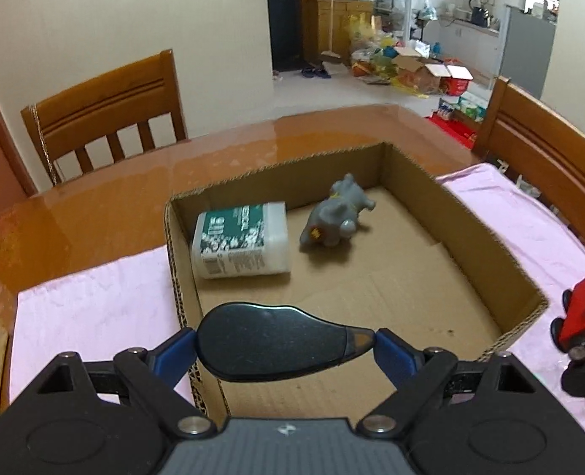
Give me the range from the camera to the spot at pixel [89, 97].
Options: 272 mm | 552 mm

552 mm

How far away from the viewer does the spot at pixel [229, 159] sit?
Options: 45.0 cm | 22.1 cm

45.0 cm

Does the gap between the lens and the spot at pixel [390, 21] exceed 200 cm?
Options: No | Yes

Yes

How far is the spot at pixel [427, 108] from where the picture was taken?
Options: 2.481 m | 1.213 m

2.481 m

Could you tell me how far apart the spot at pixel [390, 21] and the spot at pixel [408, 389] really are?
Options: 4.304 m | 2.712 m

4.304 m

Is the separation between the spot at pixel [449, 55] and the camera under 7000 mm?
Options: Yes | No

Yes

